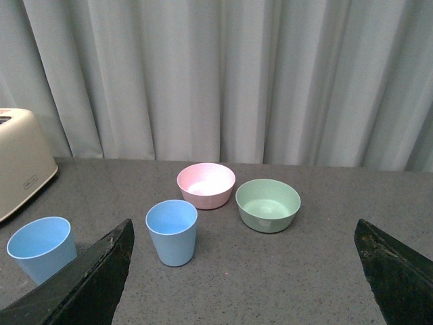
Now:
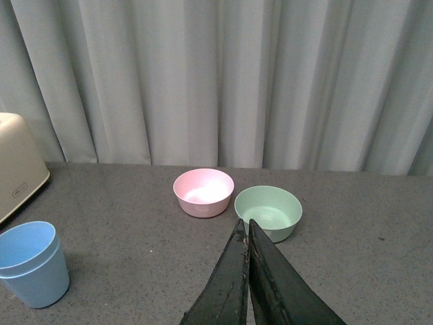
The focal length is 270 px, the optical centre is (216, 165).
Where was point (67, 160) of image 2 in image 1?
[74, 155]
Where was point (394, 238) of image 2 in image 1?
[389, 229]
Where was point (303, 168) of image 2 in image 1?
[303, 163]
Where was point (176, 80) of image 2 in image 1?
[180, 77]
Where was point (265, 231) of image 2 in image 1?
[265, 221]
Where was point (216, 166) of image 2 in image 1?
[218, 161]
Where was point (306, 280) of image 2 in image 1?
[304, 267]
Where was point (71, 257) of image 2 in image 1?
[80, 245]
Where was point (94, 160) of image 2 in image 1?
[100, 155]
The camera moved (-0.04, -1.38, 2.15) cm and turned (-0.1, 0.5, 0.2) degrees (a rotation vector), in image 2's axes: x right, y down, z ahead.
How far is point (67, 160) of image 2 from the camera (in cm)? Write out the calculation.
In image 1: (74, 155)
Lens distortion: small
Corrected for the turn = (74, 155) rotated by (0.1, -0.5, -0.2) degrees = (71, 155)
Parallax in y = 155 - 160 = -5 px, too small to triangulate
Depth by eye ~ 70.6 cm
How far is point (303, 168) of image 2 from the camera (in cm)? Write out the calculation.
In image 1: (303, 163)
Lens distortion: small
Corrected for the turn = (303, 163) rotated by (0.1, -0.5, -0.2) degrees = (300, 162)
Parallax in y = 162 - 168 = -6 px, too small to triangulate
Depth by eye ~ 69.9 cm
